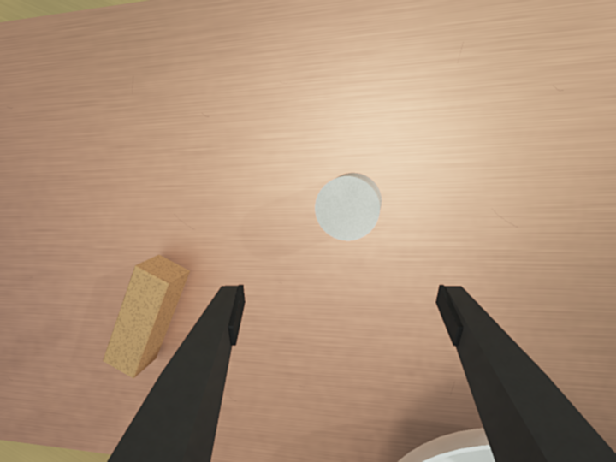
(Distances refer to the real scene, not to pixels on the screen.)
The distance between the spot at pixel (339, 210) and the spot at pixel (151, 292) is 10 cm.
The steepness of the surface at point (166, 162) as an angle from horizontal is 0°.
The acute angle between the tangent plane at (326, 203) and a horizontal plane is 0°.
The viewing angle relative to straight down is 17°.
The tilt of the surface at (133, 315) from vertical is 90°.
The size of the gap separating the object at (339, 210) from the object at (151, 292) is 8 cm.
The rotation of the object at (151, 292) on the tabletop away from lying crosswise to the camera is 65°.
